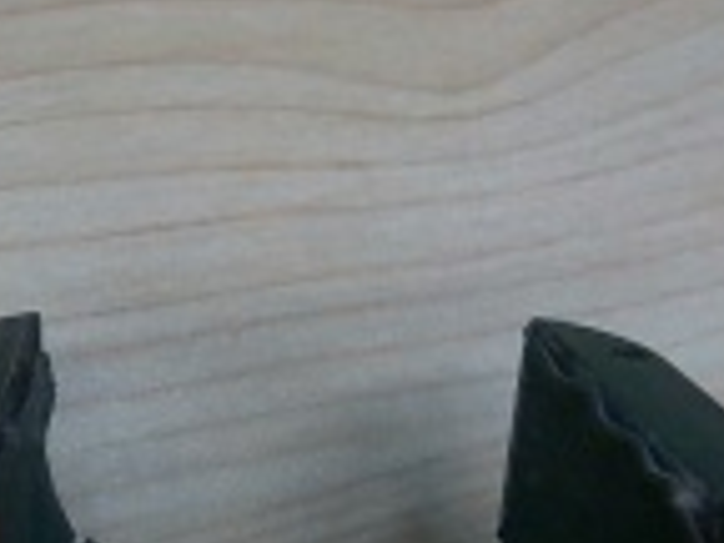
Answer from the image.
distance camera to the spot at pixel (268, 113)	143 mm
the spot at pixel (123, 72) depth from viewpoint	142 mm
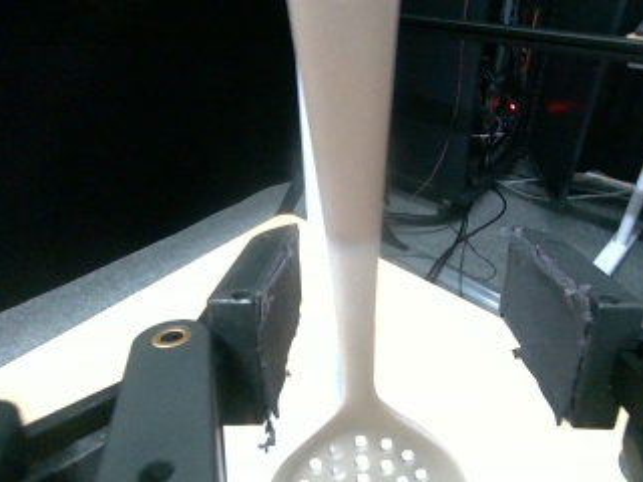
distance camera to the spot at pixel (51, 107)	1161 mm
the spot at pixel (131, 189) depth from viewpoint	1394 mm
